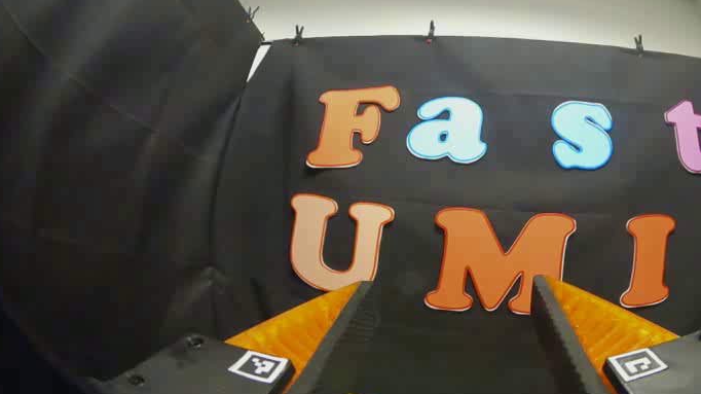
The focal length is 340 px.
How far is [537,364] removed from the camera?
60.5 centimetres

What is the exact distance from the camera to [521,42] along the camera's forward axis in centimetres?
75.2

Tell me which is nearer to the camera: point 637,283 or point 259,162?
point 637,283

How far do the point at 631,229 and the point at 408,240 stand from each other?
0.523 meters

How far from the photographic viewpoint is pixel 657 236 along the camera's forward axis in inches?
20.04

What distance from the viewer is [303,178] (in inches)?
34.89

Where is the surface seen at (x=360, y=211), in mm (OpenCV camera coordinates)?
(22, 40, 796)

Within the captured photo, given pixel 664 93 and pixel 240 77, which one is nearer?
pixel 664 93

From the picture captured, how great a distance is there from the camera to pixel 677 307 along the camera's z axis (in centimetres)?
46.0

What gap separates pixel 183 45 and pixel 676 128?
4.618 ft

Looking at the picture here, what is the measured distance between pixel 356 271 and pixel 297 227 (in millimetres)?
198

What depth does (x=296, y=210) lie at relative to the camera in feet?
2.848

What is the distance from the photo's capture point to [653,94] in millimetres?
557

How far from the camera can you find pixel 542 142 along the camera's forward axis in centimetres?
66.6

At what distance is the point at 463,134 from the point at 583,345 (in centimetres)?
73.6

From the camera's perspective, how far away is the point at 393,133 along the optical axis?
32.20 inches

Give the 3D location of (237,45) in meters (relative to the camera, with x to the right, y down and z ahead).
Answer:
(-0.434, -0.559, 1.004)

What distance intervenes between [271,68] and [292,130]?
0.957ft

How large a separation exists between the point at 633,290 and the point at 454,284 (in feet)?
1.395

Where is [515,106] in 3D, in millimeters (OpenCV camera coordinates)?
(406, -250, 711)

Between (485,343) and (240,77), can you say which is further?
(240,77)
